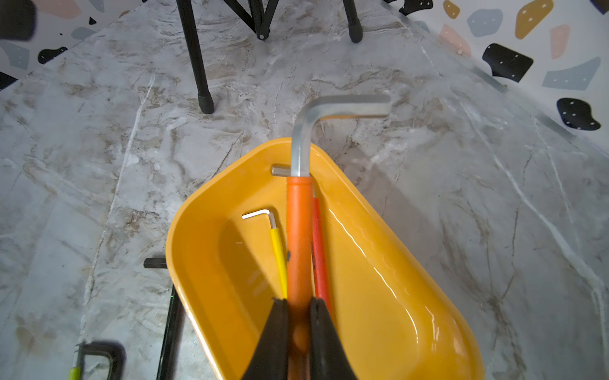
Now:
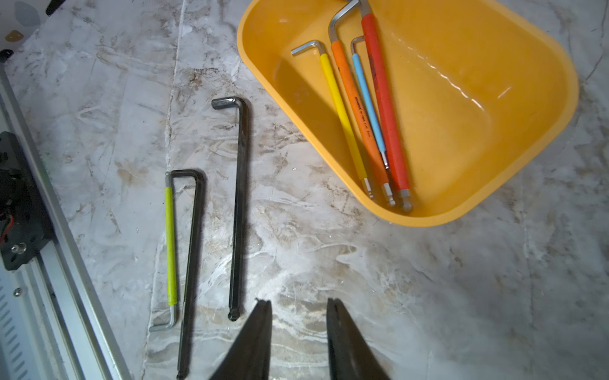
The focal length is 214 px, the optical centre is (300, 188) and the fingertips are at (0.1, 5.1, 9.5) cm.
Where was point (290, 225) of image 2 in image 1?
out of view
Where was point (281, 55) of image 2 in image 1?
[228, 217]
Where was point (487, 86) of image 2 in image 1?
[417, 301]
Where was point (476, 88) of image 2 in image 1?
[407, 297]
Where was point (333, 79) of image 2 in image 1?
[282, 259]
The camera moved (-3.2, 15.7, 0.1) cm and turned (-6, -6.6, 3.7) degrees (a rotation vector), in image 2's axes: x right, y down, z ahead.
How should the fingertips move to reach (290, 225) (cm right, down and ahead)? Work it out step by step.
In image 1: out of view, so can't triangulate
Estimated depth: about 22.1 cm
Right of the camera: about -1.0 cm
Down from the camera: about 3.5 cm
Offset = (right, down, depth) - fingertips = (-1.0, 3.5, 22.1) - (0.1, 5.1, 9.5) = (-1.1, -1.6, 12.6) cm
If I closed now, would that point be between the fingertips? no
